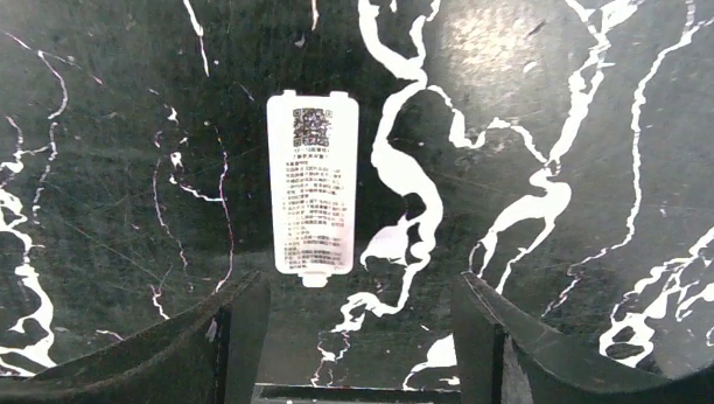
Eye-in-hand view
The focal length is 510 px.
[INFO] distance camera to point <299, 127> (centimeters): 14
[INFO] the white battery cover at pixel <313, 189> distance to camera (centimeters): 15
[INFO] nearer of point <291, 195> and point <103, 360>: point <103, 360>
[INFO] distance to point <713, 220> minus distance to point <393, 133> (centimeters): 2
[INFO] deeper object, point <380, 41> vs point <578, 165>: point <578, 165>
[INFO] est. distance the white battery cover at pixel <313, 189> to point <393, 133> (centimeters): 3
